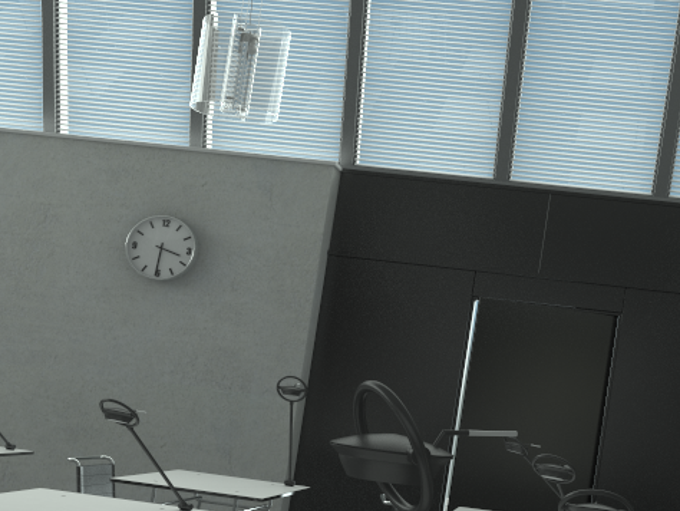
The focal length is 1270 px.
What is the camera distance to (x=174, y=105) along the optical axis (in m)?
8.37

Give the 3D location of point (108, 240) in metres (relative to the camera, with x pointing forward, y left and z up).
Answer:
(8.18, 1.45, 0.09)

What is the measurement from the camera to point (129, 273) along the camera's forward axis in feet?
26.6

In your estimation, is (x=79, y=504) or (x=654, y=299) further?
(x=654, y=299)

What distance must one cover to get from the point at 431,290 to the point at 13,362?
267 centimetres

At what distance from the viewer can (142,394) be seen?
8002mm

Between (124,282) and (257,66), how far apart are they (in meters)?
3.17

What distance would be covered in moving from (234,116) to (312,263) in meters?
2.43

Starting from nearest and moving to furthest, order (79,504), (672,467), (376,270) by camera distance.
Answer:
(79,504) < (672,467) < (376,270)

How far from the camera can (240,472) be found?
7.82 metres

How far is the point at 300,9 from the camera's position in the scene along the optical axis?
8083 millimetres

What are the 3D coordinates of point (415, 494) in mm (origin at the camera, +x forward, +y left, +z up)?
(7812, -465, -1483)

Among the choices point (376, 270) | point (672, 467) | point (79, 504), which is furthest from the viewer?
point (376, 270)

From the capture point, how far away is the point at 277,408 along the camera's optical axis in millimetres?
7826

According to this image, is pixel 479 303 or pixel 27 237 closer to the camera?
pixel 479 303

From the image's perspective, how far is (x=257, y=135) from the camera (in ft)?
27.3

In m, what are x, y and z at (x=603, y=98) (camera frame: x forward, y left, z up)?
(7.75, -1.60, 0.96)

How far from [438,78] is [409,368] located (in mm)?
1801

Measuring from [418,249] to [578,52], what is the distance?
60.9 inches

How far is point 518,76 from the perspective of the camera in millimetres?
7799

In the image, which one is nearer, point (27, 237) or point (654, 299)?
point (654, 299)

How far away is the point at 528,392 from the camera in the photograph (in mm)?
7647

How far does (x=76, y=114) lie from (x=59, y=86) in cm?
20
